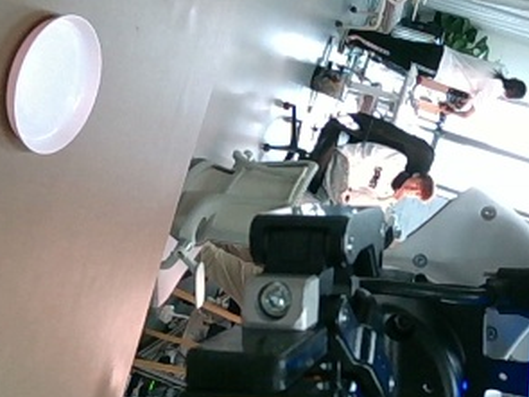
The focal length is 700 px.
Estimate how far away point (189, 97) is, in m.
1.399
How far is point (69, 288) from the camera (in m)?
1.157
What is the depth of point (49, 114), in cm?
91.9
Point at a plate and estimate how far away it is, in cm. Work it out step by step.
Position in the image: (54, 78)
Endpoints: (31, 150), (75, 17)
Size in the image = sqrt((75 - 31)^2 + (150 - 17)^2) = 140 px
Actual size: about 18.2 cm
Depth = focal length * actual size / size in the image = 700 * 18.2 / 140 = 91.0 cm
